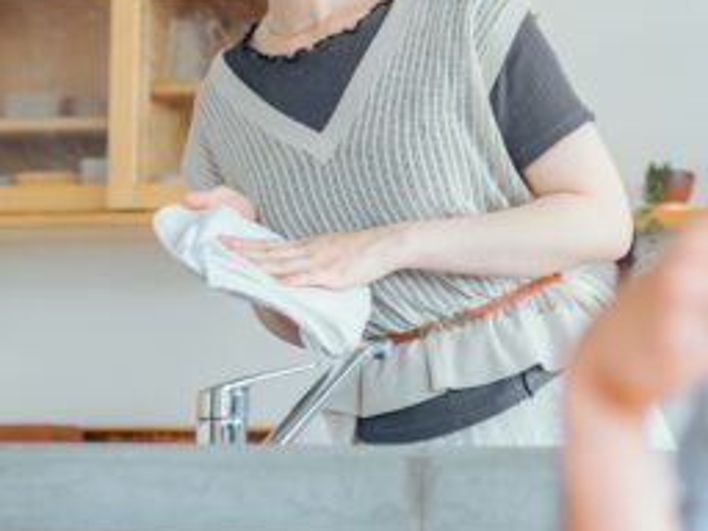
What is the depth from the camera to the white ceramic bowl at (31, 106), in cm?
455.5
